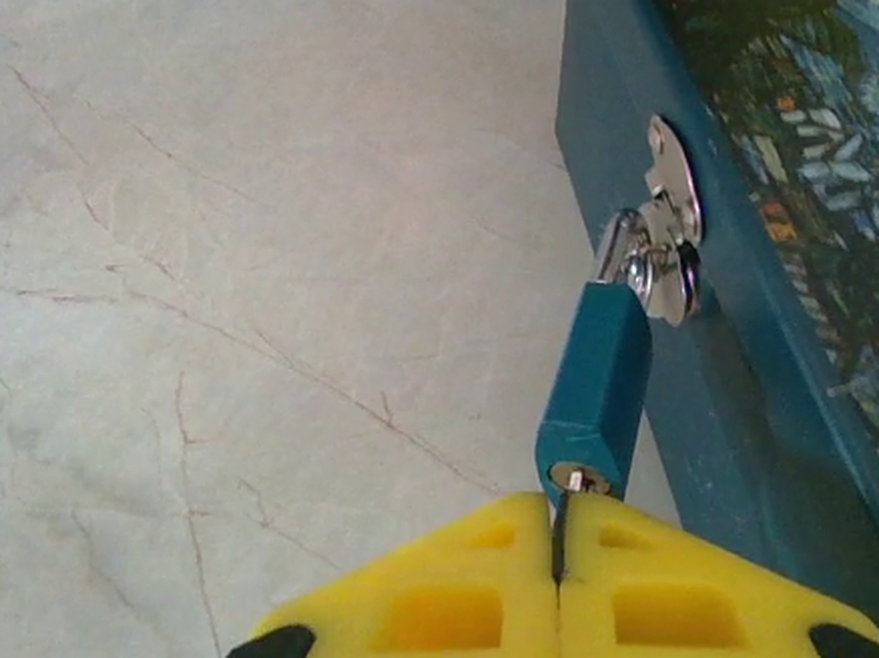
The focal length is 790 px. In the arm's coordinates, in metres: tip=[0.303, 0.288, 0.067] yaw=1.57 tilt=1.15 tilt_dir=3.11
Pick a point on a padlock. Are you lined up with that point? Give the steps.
Padlock: pixel (595, 370)
Spot straight below the gripper: (532, 652)
Offset right in the picture ≈ 0.004 m
Offset up in the picture ≈ 0.020 m
Picture right, in the arm's axes = (cos(yaw), sin(yaw)) = (cos(1.57), sin(1.57)) = (0.001, 1.000)
Picture up, in the arm's axes = (-sin(yaw), cos(yaw)) = (-1.000, 0.001)
Move = offset right · picture right + offset up · picture up = 0.004 · (0.001, 1.000) + 0.020 · (-1.000, 0.001) = (-0.020, 0.004) m
Target = tip + move = (0.303, 0.288) + (-0.020, 0.004) = (0.283, 0.292) m
Length of the move = √((-0.020)² + 0.004²) = 0.02040 m
Lined up (within 0.02 m)? 0.02040 ≥ 0.02, so no
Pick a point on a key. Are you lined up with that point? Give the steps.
Key: pixel (560, 520)
Spot straight below the gripper: (532, 652)
Offset right in the picture ≈ -0.001 m
Offset up in the picture ≈ -0.002 m
Picture right, in the arm's axes = (cos(yaw), sin(yaw)) = (cos(1.57), sin(1.57)) = (0.001, 1.000)
Picture up, in the arm's axes = (-sin(yaw), cos(yaw)) = (-1.000, 0.001)
Move = offset right · picture right + offset up · picture up = -0.001 · (0.001, 1.000) + (-0.002) · (-1.000, 0.001) = (0.002, -0.001) m
Target = tip + move = (0.303, 0.288) + (0.002, -0.001) = (0.305, 0.287) m
Length of the move = √(0.002² + (-0.001)²) = 0.002 m
Lined up (within 0.02 m)? 0.002 < 0.02, so yes
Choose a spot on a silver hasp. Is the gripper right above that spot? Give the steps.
Silver hasp: pixel (667, 231)
Spot straight below the gripper: (532, 652)
Offset right in the picture ≈ 0.018 m
Offset up in the picture ≈ 0.049 m
Picture right, in the arm's axes = (cos(yaw), sin(yaw)) = (cos(1.57), sin(1.57)) = (0.001, 1.000)
Picture up, in the arm's axes = (-sin(yaw), cos(yaw)) = (-1.000, 0.001)
Move = offset right · picture right + offset up · picture up = 0.018 · (0.001, 1.000) + 0.049 · (-1.000, 0.001) = (-0.049, 0.018) m
Target = tip + move = (0.303, 0.288) + (-0.049, 0.018) = (0.254, 0.306) m
Length of the move = √((-0.049)² + 0.018²) = 0.052 m
Lined up (within 0.02 m)? 0.052 ≥ 0.02, so no
